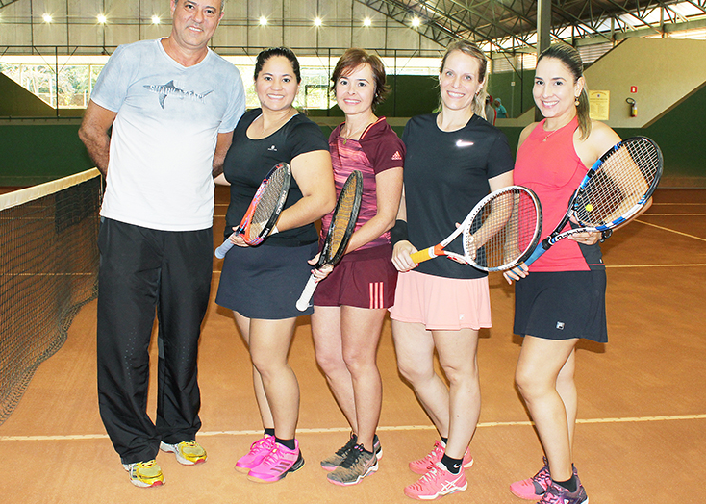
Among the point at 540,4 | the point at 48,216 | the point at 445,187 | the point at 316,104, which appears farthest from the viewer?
the point at 316,104

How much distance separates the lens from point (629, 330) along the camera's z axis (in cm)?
526

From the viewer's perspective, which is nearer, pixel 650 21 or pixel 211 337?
pixel 211 337

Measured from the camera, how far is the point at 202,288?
301 centimetres

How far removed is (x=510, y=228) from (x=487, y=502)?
1.12m

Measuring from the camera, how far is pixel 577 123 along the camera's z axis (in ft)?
8.59

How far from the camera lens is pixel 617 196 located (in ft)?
8.54

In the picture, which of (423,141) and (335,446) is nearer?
(423,141)

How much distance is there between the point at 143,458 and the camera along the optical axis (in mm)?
2955

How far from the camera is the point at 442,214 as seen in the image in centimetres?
269

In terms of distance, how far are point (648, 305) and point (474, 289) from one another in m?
3.88

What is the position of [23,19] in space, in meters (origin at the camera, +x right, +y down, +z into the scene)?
(-13.67, -9.65, 29.05)

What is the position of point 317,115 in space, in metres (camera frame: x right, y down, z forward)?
(-1.05, -4.10, 20.95)

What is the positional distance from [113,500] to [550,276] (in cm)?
193

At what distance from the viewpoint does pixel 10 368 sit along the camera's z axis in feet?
13.7

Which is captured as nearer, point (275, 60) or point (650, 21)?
point (275, 60)

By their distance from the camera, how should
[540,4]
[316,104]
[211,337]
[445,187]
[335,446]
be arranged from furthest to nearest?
[316,104]
[540,4]
[211,337]
[335,446]
[445,187]

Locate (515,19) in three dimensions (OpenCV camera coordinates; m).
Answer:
(6.67, -9.56, 28.47)

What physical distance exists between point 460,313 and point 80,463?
1822 mm

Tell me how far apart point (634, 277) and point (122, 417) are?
563 cm

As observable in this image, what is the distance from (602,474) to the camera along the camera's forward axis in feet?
10.1

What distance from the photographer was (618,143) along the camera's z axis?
2.49 meters

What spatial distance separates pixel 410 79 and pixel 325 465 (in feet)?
61.3
